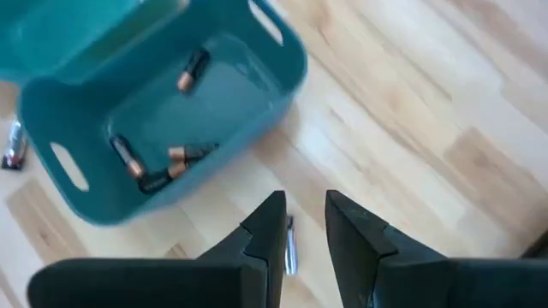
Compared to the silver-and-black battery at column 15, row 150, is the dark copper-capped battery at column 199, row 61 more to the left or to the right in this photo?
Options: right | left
right
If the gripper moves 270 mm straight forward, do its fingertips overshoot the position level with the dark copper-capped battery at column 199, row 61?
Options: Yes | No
Yes
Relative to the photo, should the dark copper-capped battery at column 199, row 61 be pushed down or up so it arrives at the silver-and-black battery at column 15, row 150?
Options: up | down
down
